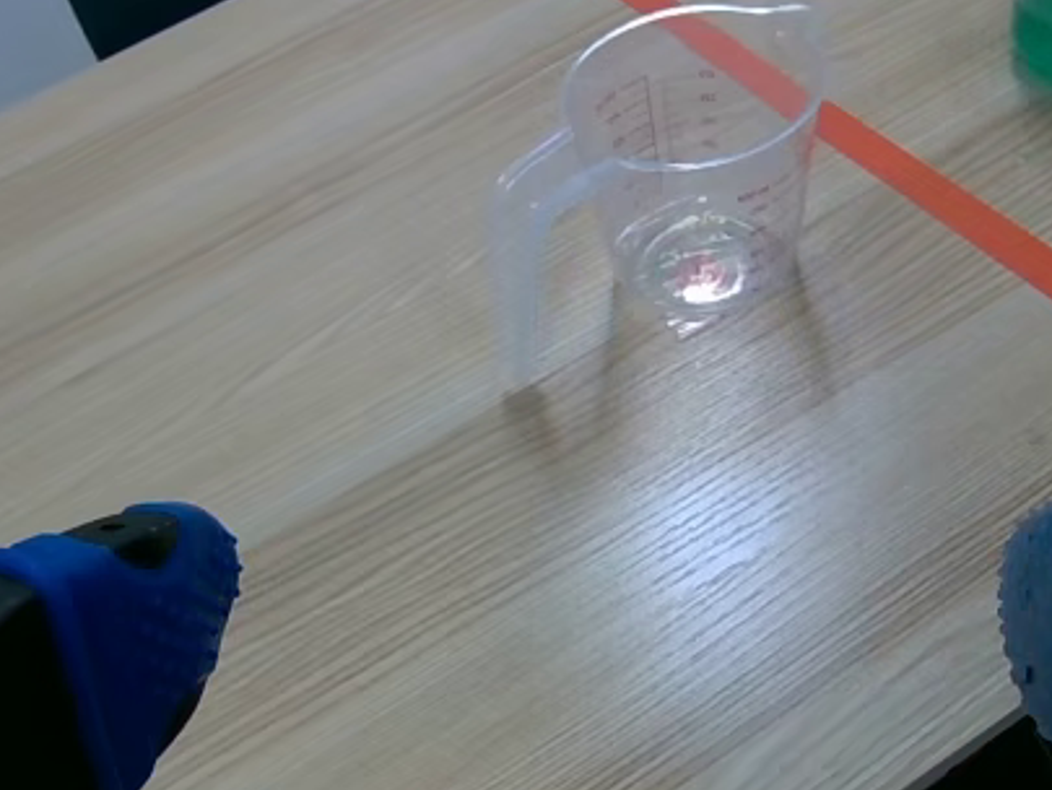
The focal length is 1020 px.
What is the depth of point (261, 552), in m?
0.376
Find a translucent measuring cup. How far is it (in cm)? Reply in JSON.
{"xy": [689, 167], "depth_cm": 32.5}
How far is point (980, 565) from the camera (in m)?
0.318
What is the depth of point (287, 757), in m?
0.327
